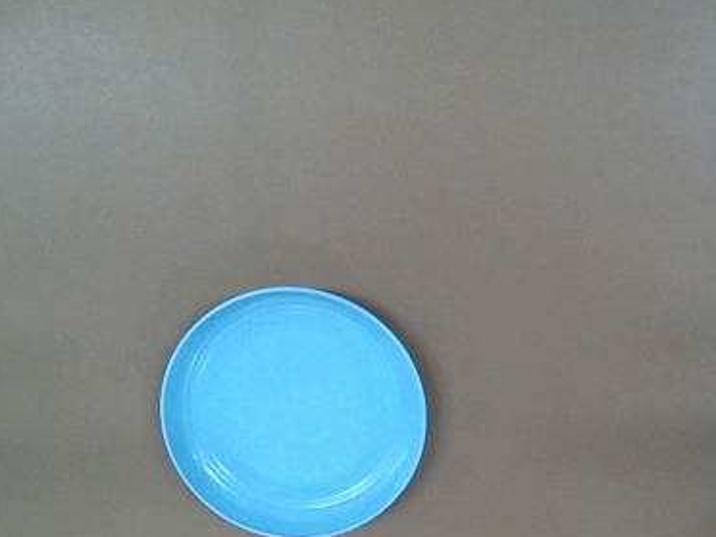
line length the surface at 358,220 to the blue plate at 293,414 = 0.157 m
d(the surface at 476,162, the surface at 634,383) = 0.205 m
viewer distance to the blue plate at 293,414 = 0.572 m
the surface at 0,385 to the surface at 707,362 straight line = 0.545 m
